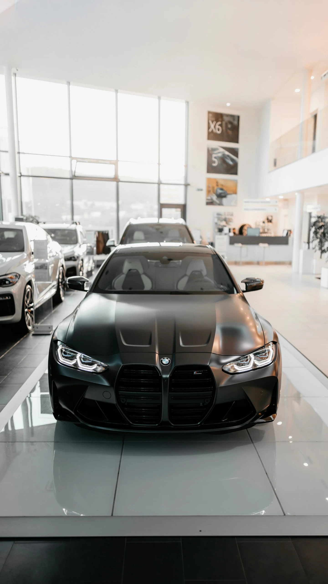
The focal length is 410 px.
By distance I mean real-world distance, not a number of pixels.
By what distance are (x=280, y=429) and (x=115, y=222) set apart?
15.9 metres

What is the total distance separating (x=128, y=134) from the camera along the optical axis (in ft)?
57.7

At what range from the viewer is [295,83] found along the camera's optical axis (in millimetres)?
15164

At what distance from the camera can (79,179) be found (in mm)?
17000

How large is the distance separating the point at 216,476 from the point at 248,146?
62.9 ft

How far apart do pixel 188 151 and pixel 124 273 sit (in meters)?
16.3

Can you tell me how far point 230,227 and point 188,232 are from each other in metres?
12.3

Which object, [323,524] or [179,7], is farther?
[179,7]

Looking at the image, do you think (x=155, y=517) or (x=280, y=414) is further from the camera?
(x=280, y=414)

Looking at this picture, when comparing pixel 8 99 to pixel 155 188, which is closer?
pixel 8 99

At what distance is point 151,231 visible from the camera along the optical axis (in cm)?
746

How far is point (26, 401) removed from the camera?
128 inches

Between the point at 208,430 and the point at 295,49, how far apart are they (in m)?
12.8

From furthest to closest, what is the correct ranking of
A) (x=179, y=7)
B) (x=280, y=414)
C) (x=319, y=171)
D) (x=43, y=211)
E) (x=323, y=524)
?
(x=43, y=211), (x=319, y=171), (x=179, y=7), (x=280, y=414), (x=323, y=524)

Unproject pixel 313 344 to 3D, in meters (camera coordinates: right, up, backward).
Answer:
(1.85, -0.65, -5.04)

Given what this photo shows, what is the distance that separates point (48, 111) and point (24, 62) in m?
2.47

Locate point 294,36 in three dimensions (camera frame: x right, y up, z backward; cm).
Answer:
(348, 683, -1087)

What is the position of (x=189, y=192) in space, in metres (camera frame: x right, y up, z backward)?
(1.20, 4.62, -18.88)

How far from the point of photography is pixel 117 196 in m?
17.8

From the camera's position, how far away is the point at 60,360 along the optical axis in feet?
8.11

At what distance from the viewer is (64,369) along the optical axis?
2408 millimetres

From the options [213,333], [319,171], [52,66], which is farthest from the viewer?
[52,66]

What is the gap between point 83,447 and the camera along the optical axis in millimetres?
2543
